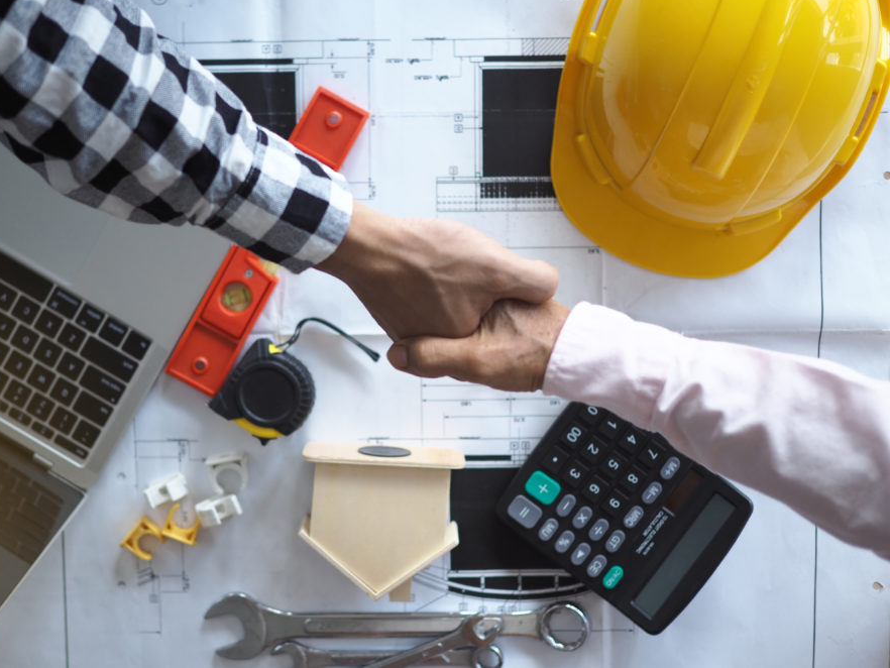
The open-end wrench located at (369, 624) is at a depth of 64cm.
